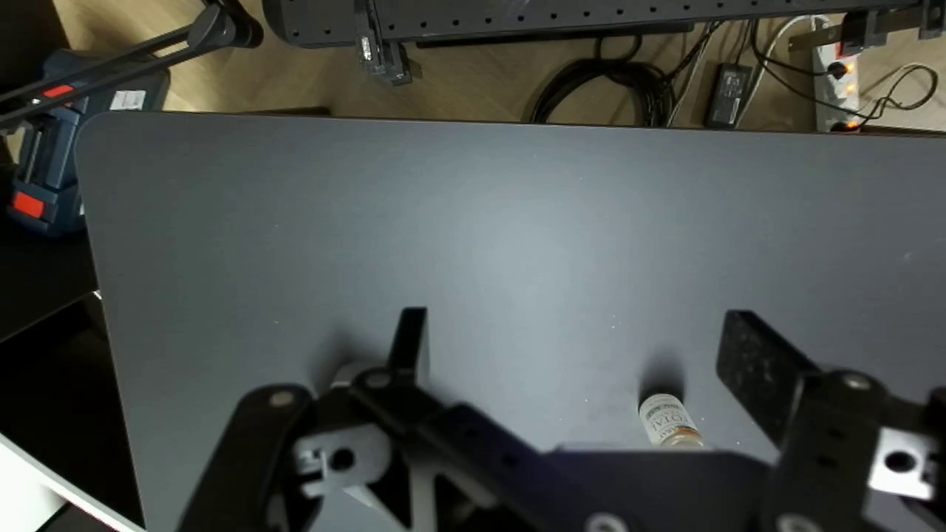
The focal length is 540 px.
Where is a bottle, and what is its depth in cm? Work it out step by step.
Position in the image: (664, 420)
Edge pixels: (648, 436), (689, 416)
Apparent size = √((689 − 648)² + (436 − 416)²) = 46 px
Actual size ≈ 4.9 cm
Depth = focal length × actual size ÷ apparent size = 540 × 4.9 ÷ 46 = 57.5 cm
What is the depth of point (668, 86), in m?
1.15
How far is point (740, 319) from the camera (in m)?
0.15
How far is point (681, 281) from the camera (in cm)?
58.1
